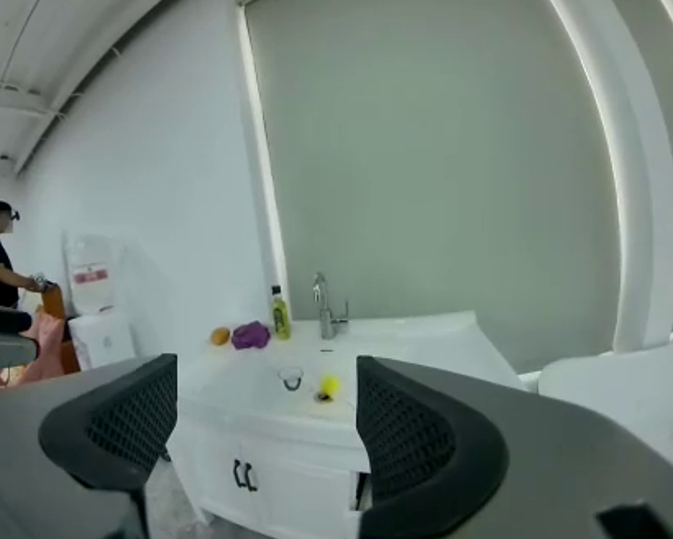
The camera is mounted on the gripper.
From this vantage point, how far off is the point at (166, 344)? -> 118.2 cm
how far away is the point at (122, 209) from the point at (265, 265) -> 101.9 cm
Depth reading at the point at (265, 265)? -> 98.3 cm
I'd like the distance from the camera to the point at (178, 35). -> 80.5 cm
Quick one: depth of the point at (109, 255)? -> 103.6 cm
